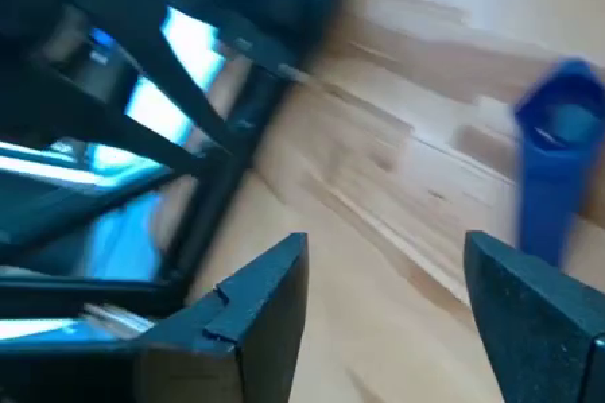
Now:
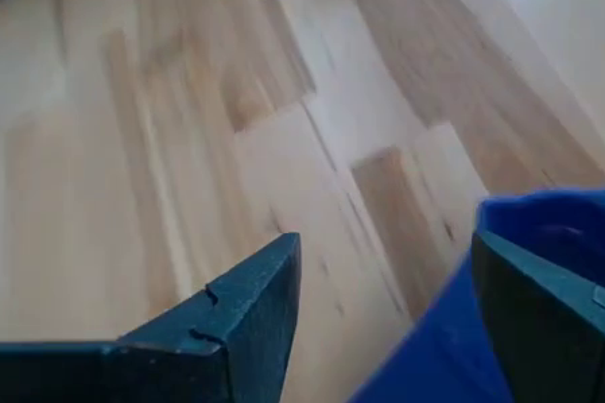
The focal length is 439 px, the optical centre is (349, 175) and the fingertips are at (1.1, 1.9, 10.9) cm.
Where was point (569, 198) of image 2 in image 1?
[549, 82]
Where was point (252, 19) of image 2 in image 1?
[362, 119]
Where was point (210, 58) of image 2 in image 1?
[355, 149]
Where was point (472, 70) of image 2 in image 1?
[477, 66]
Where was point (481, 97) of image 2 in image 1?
[489, 74]
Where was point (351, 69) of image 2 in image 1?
[423, 106]
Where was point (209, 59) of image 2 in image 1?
[355, 150]
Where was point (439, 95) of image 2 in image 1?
[470, 87]
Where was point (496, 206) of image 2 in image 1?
[521, 110]
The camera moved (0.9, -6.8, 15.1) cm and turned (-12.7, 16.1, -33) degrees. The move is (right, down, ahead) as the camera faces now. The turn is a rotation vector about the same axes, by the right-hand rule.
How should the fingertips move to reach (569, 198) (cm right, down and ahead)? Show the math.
In image 1: (549, 82)
Lens distortion: small
Corrected for the turn = (549, 82) rotated by (12.7, -16.1, 33) degrees = (468, 81)
Parallax in y = 81 − 198 = -117 px
Pixels from centre = 81 − 175 = -94 px
Depth = (focal length × move down − pixels from centre × move ahead) ÷ parallax = (439 × (-6.8) − (-94) × 15.1) ÷ (-117) = (-2985.2 − (-1419.4)) ÷ (-117) = -1565.8 ÷ (-117) = 13.4 cm
Right of the camera = (x − centre x) × depth ÷ focal length = (569 − 349) × 13.4 ÷ 439 = 6.7 cm
Down from the camera = (y − centre y) × depth ÷ focal length = (198 − 175) × 13.4 ÷ 439 = 0.7 cm
Offset = (right, down, depth) − fingertips = (6.7, 0.7, 13.4) − (1.1, 1.9, 10.9) = (5.6, -1.2, 2.5) cm
Would closing now pinch that exact spot? no
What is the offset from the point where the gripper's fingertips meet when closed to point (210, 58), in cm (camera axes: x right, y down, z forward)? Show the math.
In image 1: (355, 149)
Lens distortion: small
Corrected for the turn = (355, 149) rotated by (12.7, -16.1, 33) degrees = (277, 23)
Parallax in x = 277 − 210 = 67 px
Pixels from centre = 277 − 349 = -72 px
Depth = (focal length × move right − pixels from centre × move ahead) ÷ parallax = (439 × 0.9 − (-72) × 15.1) ÷ 67 = (395.1 − (-1087.2)) ÷ 67 = 1482.3 ÷ 67 = 22.1 cm
Right of the camera = (x − centre x) × depth ÷ focal length = (210 − 349) × 22.1 ÷ 439 = -7.0 cm
Down from the camera = (y − centre y) × depth ÷ focal length = (58 − 175) × 22.1 ÷ 439 = -5.9 cm
Offset = (right, down, depth) − fingertips = (-7.0, -5.9, 22.1) − (1.1, 1.9, 10.9) = (-8.1, -7.8, 11.2) cm
Would closing now pinch that exact spot? no
